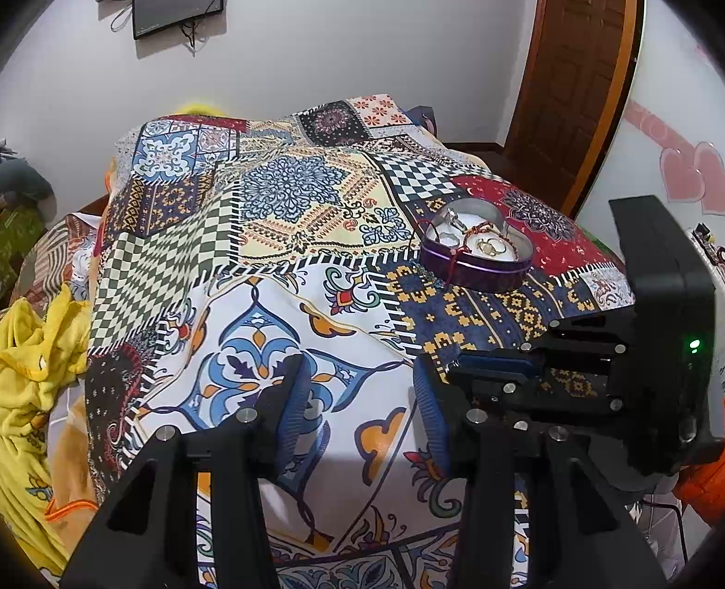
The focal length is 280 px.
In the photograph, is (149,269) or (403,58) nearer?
(149,269)

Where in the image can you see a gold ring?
(494, 244)

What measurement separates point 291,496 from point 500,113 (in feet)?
7.815

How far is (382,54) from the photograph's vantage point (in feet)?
3.479

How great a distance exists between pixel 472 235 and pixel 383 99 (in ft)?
2.094

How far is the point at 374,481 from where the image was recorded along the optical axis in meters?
0.110

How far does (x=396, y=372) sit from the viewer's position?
15.9 centimetres

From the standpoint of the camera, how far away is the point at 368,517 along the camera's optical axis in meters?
0.102

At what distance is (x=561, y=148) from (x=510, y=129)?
48.3cm

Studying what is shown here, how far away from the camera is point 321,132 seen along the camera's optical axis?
1.974 feet

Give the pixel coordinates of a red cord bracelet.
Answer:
(473, 233)

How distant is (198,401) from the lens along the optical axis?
0.122 meters

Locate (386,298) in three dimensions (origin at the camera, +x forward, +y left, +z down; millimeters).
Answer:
(218, -18, 3)

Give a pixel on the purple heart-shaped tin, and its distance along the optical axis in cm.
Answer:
(476, 270), 21.0 cm

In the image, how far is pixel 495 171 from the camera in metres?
1.677

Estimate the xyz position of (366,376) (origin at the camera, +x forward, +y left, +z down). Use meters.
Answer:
(0.154, -0.002, 0.046)

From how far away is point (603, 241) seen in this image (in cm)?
88.1

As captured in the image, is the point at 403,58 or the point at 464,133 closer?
the point at 403,58

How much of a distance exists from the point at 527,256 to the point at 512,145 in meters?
2.115

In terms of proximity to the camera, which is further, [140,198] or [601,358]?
[140,198]
